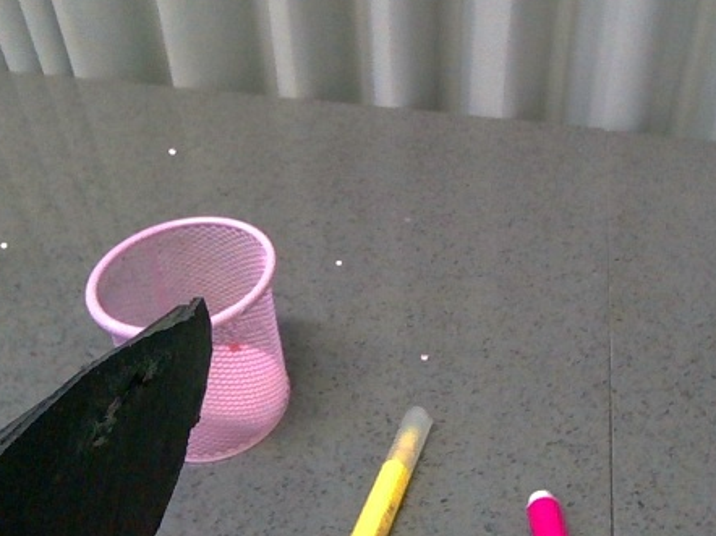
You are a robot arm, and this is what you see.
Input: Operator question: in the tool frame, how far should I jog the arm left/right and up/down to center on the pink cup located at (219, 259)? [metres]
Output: Left 0.118 metres, down 0.139 metres.
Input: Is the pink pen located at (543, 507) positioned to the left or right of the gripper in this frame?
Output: Right.
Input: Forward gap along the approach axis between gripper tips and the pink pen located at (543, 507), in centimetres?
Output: 11.0 centimetres.
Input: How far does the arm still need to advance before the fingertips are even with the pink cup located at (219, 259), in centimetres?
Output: 20.9 centimetres.
